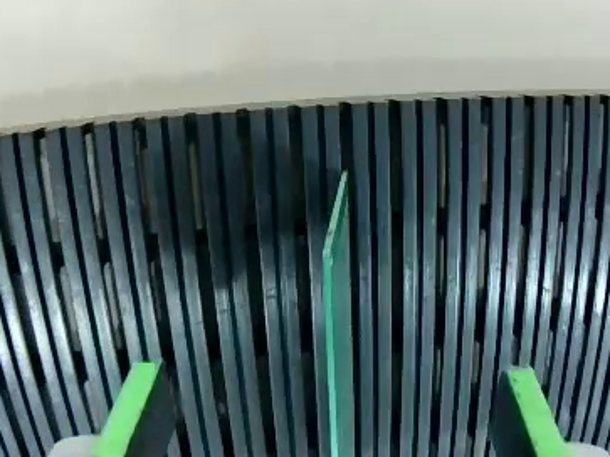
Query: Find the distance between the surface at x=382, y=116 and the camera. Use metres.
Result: 0.184m
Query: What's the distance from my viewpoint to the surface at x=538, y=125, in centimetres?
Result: 19.1cm
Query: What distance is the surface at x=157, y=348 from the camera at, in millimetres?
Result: 196mm
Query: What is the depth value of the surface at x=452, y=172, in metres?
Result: 0.192m
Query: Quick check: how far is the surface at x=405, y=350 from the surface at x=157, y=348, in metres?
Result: 0.086m
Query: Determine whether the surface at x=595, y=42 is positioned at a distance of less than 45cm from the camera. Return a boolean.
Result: True
